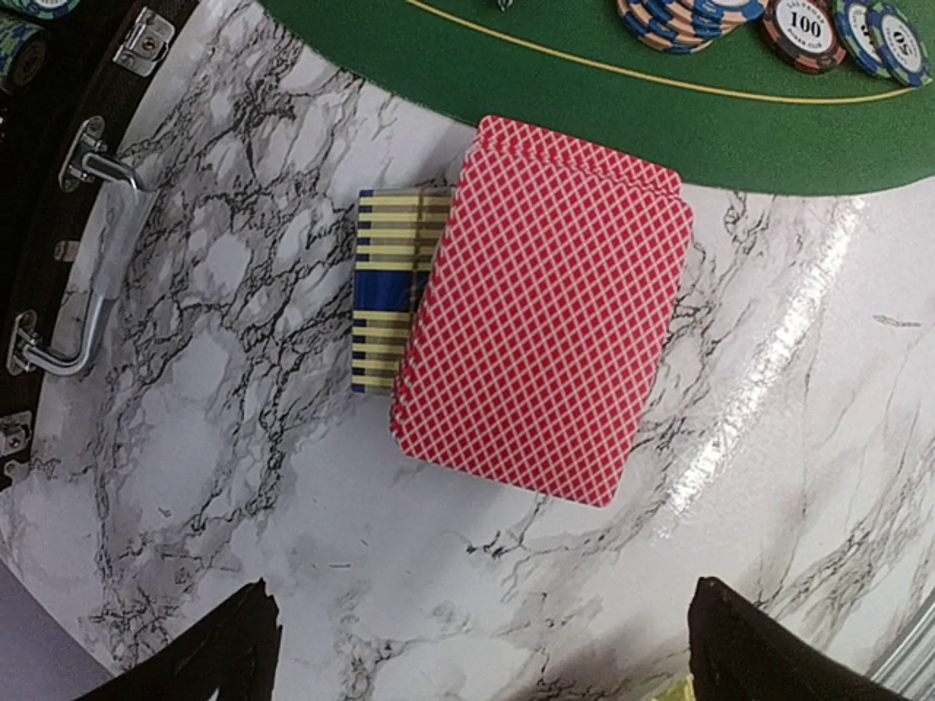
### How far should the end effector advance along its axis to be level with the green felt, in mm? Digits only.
103

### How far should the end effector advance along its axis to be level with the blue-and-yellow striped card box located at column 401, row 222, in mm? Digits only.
87

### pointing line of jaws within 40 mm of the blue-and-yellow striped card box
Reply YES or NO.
NO

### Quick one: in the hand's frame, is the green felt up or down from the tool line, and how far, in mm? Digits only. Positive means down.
-96

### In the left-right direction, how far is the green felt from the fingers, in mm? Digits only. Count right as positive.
86

